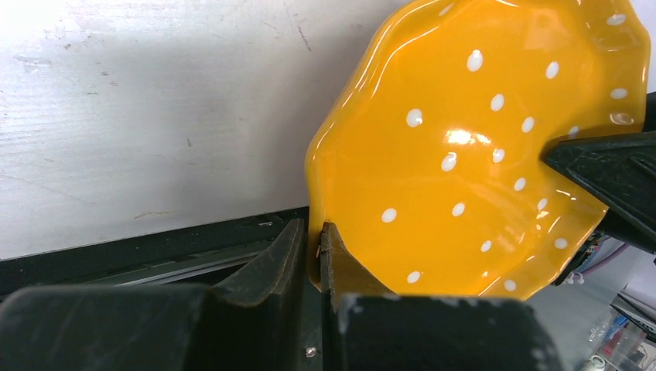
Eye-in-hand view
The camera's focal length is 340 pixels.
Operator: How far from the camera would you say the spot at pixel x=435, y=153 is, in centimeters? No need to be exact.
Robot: 16 centimetres.
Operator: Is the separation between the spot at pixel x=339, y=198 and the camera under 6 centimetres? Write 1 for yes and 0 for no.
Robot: 0
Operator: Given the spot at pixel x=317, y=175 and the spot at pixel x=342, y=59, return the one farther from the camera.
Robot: The spot at pixel x=342, y=59.
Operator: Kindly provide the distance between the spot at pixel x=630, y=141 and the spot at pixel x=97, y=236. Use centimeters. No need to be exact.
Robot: 25 centimetres.
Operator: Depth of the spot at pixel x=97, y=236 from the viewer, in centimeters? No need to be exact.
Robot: 14 centimetres.
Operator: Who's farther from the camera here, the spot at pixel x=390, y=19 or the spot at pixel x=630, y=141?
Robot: The spot at pixel x=630, y=141.
